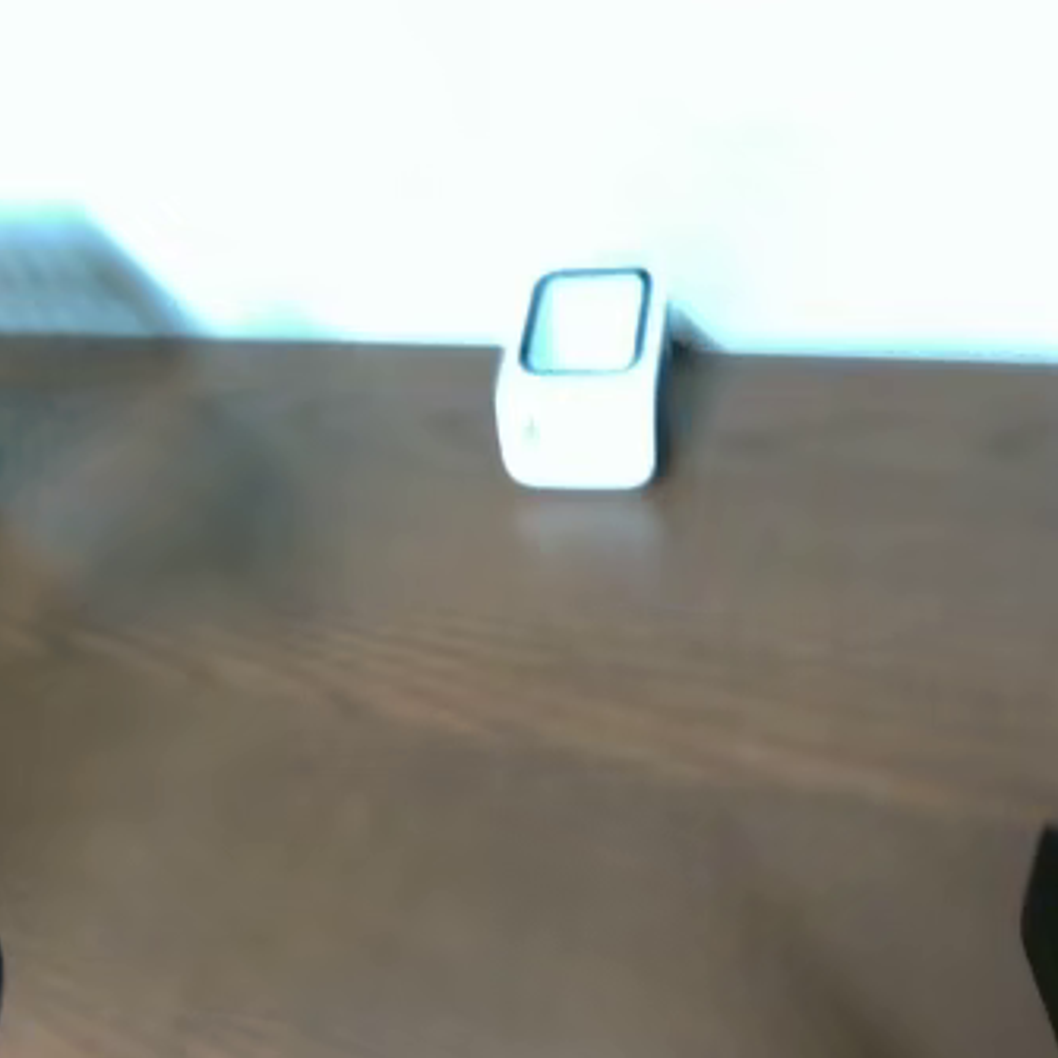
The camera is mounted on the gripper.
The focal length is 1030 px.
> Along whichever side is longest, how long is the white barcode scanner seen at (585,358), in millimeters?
About 132 millimeters
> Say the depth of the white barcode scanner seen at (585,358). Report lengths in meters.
About 0.579 meters
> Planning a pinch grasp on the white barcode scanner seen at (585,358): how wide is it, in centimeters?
About 8.8 centimeters
